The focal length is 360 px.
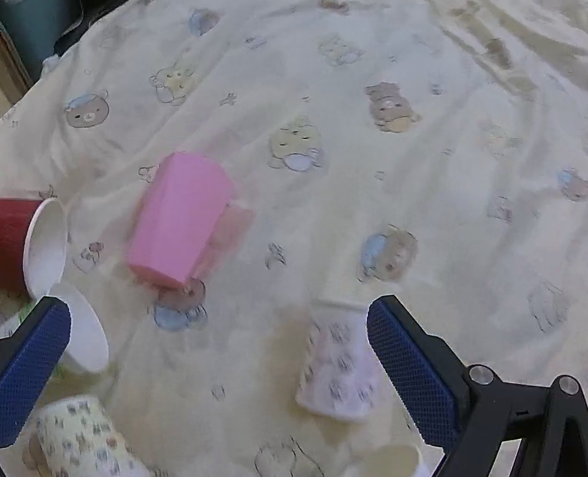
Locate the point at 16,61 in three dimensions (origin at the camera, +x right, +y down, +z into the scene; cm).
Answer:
(-36.7, -23.7, 34.0)

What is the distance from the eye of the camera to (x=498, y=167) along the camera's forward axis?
328mm

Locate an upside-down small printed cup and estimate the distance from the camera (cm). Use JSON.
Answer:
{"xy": [336, 362], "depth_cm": 21.2}

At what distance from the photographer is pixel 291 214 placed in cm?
31.0

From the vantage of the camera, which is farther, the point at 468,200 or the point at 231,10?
the point at 231,10

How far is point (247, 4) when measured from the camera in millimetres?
438

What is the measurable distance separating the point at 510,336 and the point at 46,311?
318 mm

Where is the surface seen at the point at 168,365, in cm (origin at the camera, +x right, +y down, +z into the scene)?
(-8.9, 9.7, 24.8)

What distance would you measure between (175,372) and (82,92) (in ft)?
1.000

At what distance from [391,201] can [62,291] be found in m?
0.281

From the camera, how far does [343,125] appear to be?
0.354 m

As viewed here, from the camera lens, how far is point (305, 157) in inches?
13.20

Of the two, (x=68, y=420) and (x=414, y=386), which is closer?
(x=414, y=386)

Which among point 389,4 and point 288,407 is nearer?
point 288,407

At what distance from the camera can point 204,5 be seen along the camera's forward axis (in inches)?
16.40

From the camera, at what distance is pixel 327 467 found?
0.224m

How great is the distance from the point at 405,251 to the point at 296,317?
0.105 meters

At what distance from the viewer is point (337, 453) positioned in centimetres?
22.9
